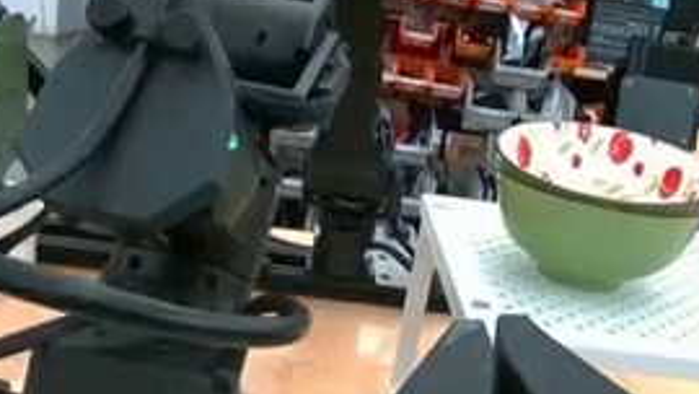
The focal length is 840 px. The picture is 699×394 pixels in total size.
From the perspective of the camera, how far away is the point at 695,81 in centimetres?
253.3

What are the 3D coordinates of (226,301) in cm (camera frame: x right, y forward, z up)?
(-4.6, 31.9, -4.0)

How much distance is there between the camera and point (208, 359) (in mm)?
275

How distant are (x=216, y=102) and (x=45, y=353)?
0.338 ft

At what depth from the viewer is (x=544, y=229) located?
463 mm

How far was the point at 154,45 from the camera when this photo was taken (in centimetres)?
27.8

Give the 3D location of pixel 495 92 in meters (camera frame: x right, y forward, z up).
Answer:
(0.434, 2.441, 0.308)

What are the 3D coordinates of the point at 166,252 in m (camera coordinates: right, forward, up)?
(-0.068, 0.316, -0.021)

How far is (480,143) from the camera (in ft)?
8.23

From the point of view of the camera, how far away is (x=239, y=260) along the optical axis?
0.32 meters

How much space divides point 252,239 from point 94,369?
7.4cm

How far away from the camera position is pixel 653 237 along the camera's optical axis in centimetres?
44.5

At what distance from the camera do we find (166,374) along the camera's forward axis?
27.0 centimetres

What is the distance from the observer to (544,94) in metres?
2.41
